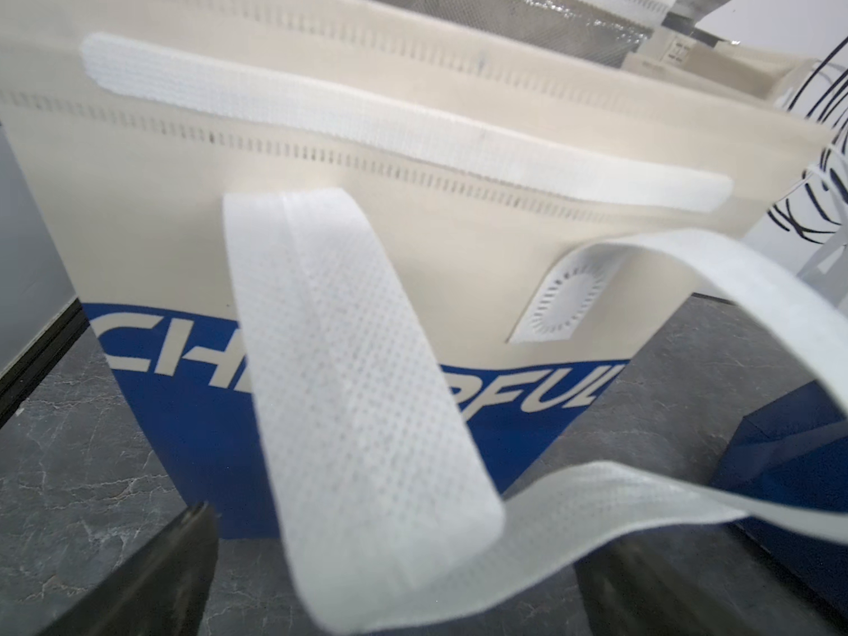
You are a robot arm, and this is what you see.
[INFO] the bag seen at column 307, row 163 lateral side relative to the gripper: left
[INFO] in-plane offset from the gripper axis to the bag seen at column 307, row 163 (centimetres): left: 1.9, up: 7.6
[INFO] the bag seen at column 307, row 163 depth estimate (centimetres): 8.4
